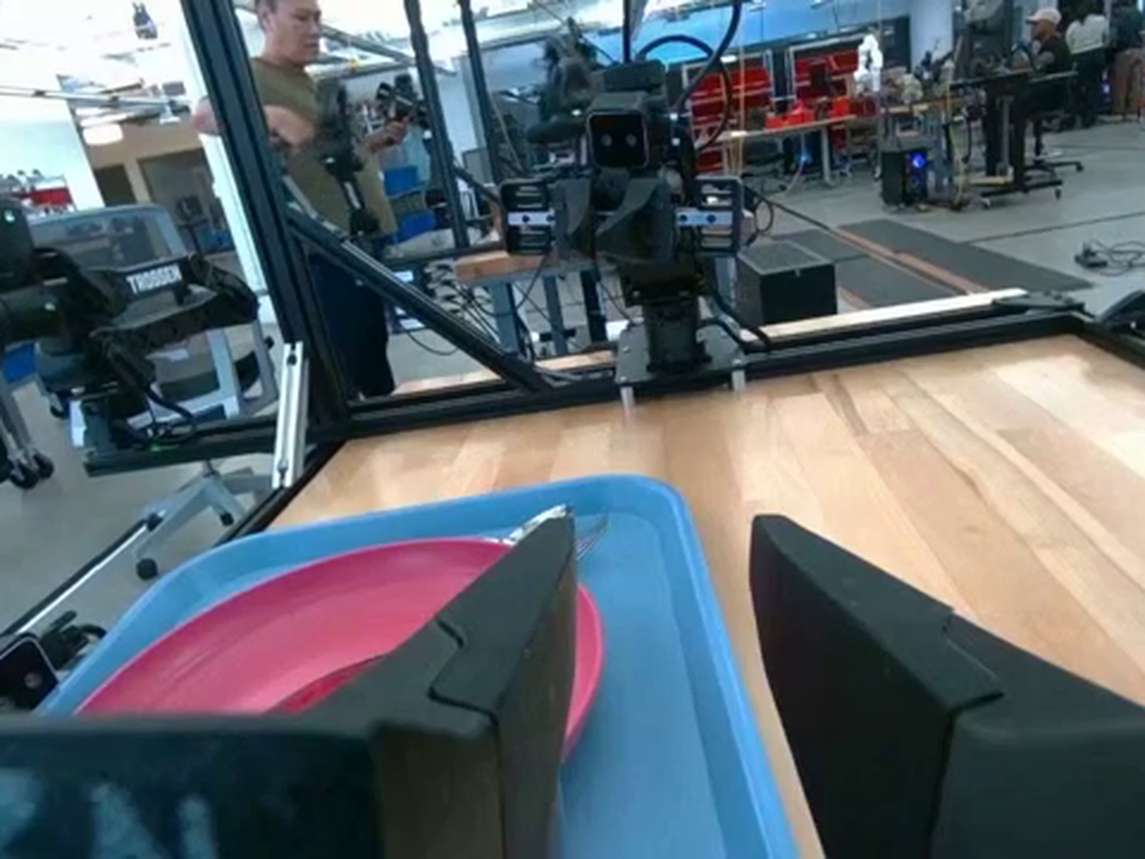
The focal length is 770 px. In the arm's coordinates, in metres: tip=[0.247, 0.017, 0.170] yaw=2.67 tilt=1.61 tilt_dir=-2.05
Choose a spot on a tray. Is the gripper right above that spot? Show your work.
Tray: at (666, 597)
Where the gripper would land: below the picture
Gap right in the picture ≈ 0.001 m
Gap up in the picture ≈ 0.287 m
Picture right, in the arm's axes = (cos(yaw), sin(yaw)) = (cos(2.67), sin(2.67)) = (-0.891, 0.454)
Picture up, in the arm's axes = (-sin(yaw), cos(yaw)) = (-0.454, -0.891)
Move = gap right × picture right + gap up × picture up = 0.001 × (-0.891, 0.454) + 0.287 × (-0.454, -0.891) = (-0.131, -0.255) m
New position = tip + move = (0.247, 0.017) + (-0.131, -0.255) = (0.116, -0.238) m
Distance to move = √((-0.131)² + (-0.255)²) = 0.287 m
Lined up (within 0.02 m)? 0.287 ≥ 0.02, so no
